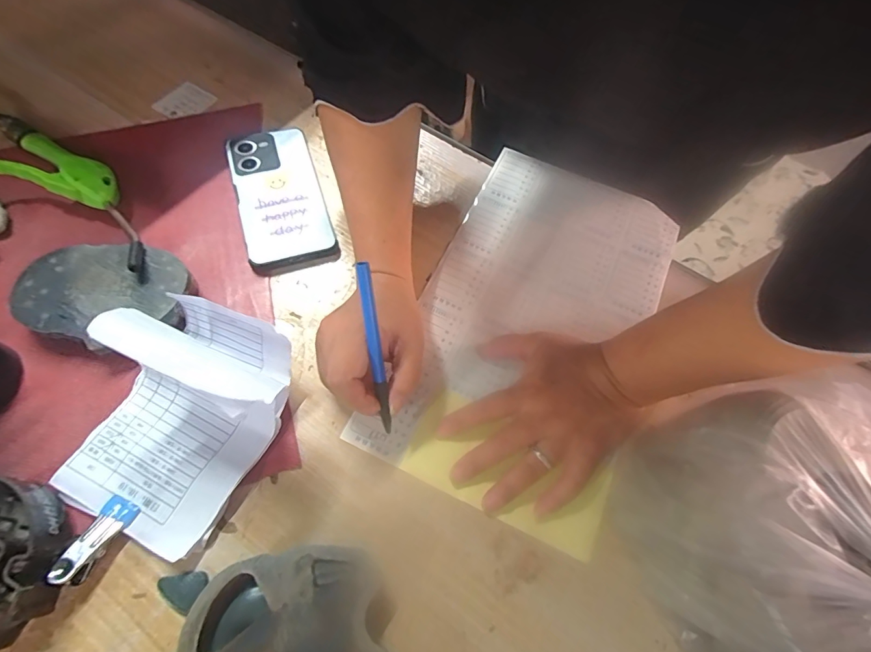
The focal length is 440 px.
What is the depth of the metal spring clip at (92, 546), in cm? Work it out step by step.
Edges: (127, 500), (57, 586)
True span across the view ≈ 7.4 cm
Span in pixels = sqrt((127 - 57)^2 + (586 - 500)^2) = 111 px
Depth = focal length * true span / span in pixels = 440 * 7.4 / 111 = 29.3 cm
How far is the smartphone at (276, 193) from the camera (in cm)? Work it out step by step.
Edges: (261, 132), (296, 269)
True span across the view ≈ 14.0 cm
Span in pixels = sqrt((296 - 261)^2 + (269 - 132)^2) = 141 px
Depth = focal length * true span / span in pixels = 440 * 14.0 / 141 = 43.7 cm
